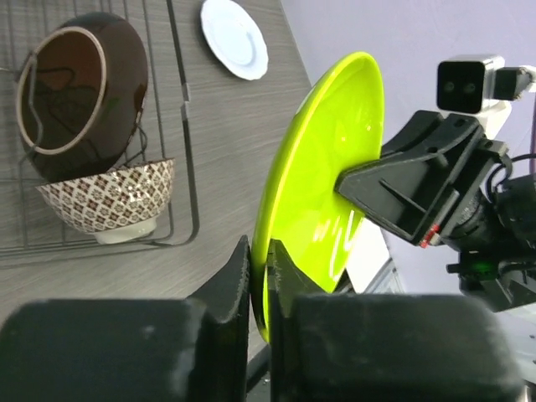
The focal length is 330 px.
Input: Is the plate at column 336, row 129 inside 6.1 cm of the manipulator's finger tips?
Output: no
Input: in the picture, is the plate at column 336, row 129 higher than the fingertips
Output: yes
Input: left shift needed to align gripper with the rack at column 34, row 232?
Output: yes
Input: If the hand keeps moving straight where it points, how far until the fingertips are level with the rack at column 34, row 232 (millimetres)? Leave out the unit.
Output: 99
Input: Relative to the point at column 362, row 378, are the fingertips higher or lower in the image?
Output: higher
